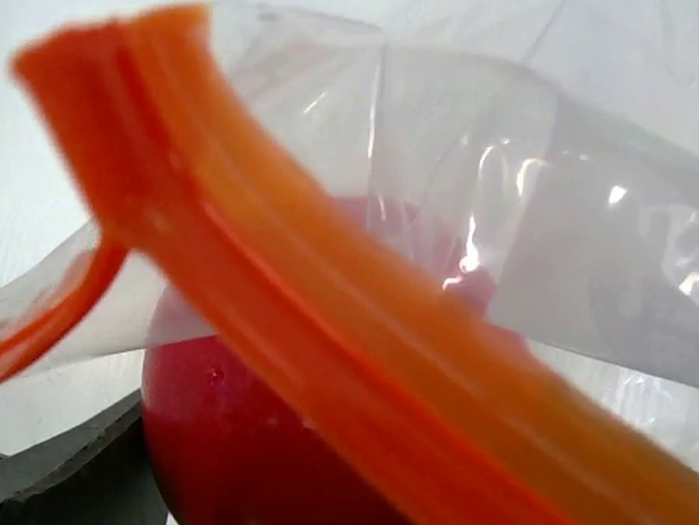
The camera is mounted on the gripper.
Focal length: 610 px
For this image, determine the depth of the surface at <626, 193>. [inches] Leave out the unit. 11.7
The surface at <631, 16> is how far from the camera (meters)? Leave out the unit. 0.302
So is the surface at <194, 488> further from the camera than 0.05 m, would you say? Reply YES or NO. YES
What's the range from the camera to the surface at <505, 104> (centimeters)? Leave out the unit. 30.8
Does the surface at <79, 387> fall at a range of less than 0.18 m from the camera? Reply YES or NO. NO
